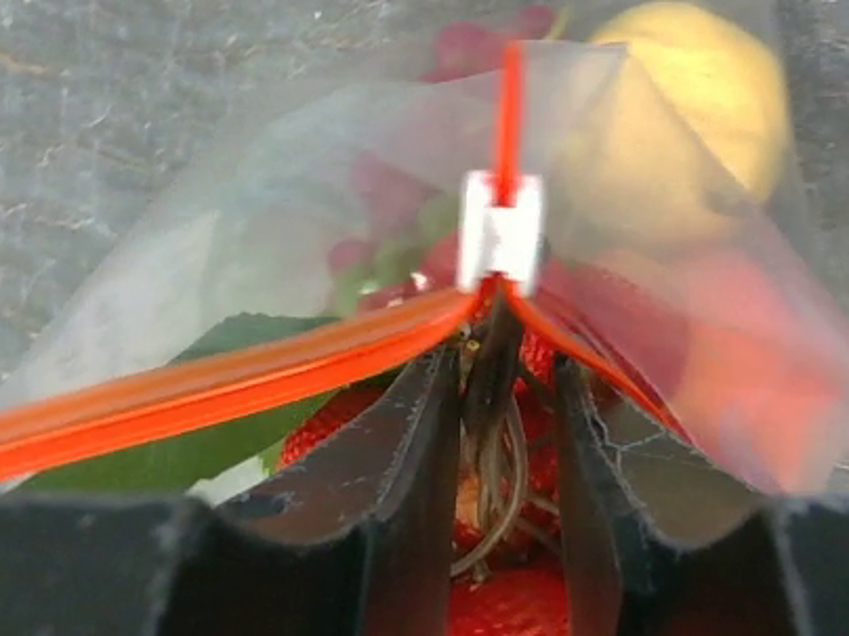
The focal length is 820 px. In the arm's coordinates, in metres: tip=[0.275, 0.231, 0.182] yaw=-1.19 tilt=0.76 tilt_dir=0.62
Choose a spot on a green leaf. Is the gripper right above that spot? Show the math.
Green leaf: at (169, 464)
Spot straight below the gripper: (506, 344)
Offset right in the picture ≈ -0.048 m
Offset up in the picture ≈ -0.015 m
Picture right, in the arm's axes = (cos(yaw), sin(yaw)) = (cos(-1.19), sin(-1.19)) = (0.372, -0.928)
Picture up, in the arm's axes = (-sin(yaw), cos(yaw)) = (0.928, 0.372)
Move = offset right × picture right + offset up × picture up = -0.048 × (0.372, -0.928) + (-0.015) × (0.928, 0.372) = (-0.032, 0.039) m
Goal = tip + move = (0.275, 0.231) + (-0.032, 0.039) = (0.243, 0.270) m
Length of the move = √((-0.032)² + 0.039²) = 0.050 m
Lined up (within 0.02 m)? 0.050 ≥ 0.02, so no
